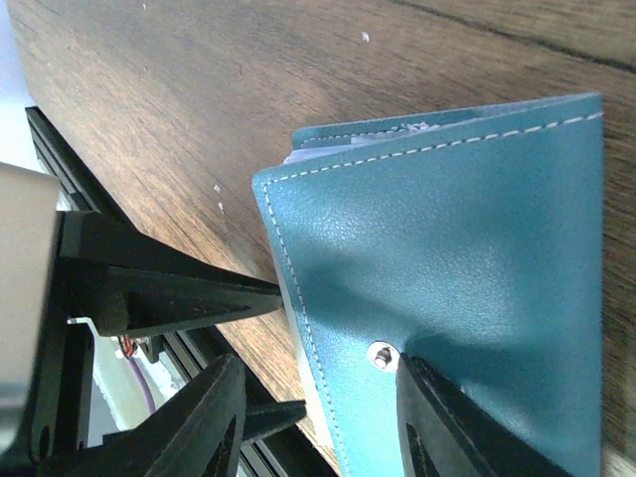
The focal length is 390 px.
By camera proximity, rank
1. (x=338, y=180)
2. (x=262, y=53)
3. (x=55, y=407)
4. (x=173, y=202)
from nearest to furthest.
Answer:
(x=338, y=180) < (x=55, y=407) < (x=262, y=53) < (x=173, y=202)

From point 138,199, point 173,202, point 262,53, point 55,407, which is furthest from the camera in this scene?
point 138,199

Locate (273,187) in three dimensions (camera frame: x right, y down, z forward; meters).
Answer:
(-0.010, -0.013, 0.096)

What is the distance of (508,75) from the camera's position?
0.250 feet

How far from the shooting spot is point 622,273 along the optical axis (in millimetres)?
72

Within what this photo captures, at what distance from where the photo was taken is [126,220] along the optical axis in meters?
0.318

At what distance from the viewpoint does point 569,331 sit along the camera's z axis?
70mm

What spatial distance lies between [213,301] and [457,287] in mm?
107

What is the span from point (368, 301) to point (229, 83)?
0.337 feet

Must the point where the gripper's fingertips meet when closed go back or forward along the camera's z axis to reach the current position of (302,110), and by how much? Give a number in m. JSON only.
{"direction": "forward", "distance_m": 0.027}

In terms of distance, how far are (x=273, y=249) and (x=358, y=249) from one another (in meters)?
0.027

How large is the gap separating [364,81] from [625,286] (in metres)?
0.074

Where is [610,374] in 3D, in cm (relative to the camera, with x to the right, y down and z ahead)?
(6.0, 2.8, 7.8)

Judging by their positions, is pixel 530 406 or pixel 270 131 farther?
pixel 270 131

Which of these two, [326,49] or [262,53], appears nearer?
[326,49]

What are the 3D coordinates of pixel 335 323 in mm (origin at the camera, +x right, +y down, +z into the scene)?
(5, 22, 101)

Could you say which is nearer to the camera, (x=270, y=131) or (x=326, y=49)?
(x=326, y=49)

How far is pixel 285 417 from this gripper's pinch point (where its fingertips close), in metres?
0.043

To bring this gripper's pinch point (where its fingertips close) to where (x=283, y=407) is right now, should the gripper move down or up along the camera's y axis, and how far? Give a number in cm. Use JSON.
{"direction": "down", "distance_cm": 2.2}

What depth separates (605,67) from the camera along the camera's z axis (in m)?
0.065

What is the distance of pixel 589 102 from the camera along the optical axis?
62 mm

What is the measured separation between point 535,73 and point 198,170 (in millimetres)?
151

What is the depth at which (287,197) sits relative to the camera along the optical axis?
94 millimetres

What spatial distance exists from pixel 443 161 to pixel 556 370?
0.148 ft

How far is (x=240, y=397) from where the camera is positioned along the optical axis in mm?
99

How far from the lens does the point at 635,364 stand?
7.4 cm

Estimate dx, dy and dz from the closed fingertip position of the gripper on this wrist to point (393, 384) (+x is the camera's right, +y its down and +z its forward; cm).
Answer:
(1.8, 0.2, 0.3)
